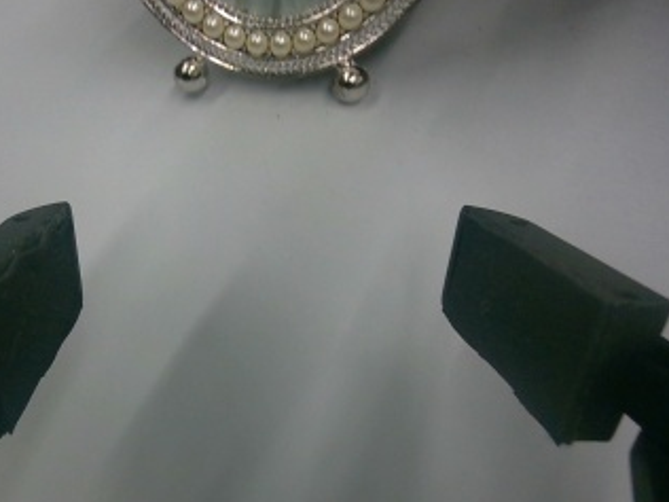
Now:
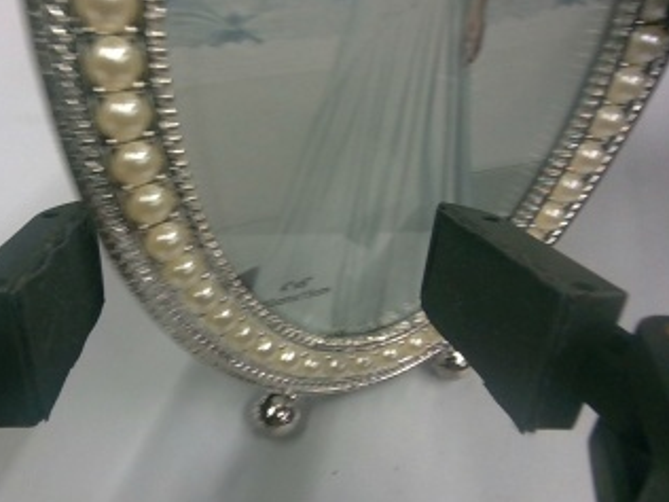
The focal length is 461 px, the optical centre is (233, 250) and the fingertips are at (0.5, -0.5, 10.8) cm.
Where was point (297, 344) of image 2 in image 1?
[241, 11]
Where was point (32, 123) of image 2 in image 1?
out of view
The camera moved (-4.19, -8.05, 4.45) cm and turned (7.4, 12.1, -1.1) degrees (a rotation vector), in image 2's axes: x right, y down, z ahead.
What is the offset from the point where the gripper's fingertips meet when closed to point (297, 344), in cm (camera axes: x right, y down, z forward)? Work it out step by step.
In image 1: (241, 11)
Lens distortion: small
With the camera's turn undone = (241, 11) rotated by (-7.4, -12.1, 1.1) degrees = (149, 78)
Disparity in y = 78 − 344 = -266 px
Pixels from centre = 78 − 250 = -172 px
Depth = (focal length × move down − pixels from centre × move ahead) / disparity = (461 × (-8.05) − (-172) × 4.45) / (-266) = (-3711.05 − (-765.4)) / (-266) = -2945.65 / (-266) = 11.1 cm
Right of the camera = (x − centre x) × depth / focal length = (297 − 233) × 11.1 / 461 = 1.5 cm
Down from the camera = (y − centre y) × depth / focal length = (344 − 250) × 11.1 / 461 = 2.3 cm
Offset = (right, down, depth) − fingertips = (1.5, 2.3, 11.1) − (0.5, -0.5, 10.8) = (1.0, 2.8, 0.3) cm
Between the fingers? no
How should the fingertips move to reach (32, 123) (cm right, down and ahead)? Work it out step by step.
In image 1: out of view, so can't triangulate
Depth ≈ 20.0 cm
Right of the camera = (x − centre x) × depth / focal length = (32 − 233) × 20.0 / 461 = -8.7 cm
Down from the camera = (y − centre y) × depth / focal length = (123 − 250) × 20.0 / 461 = -5.5 cm
Offset = (right, down, depth) − fingertips = (-8.7, -5.5, 20.0) − (0.5, -0.5, 10.8) = (-9.2, -5.0, 9.2) cm
Between the fingers? no
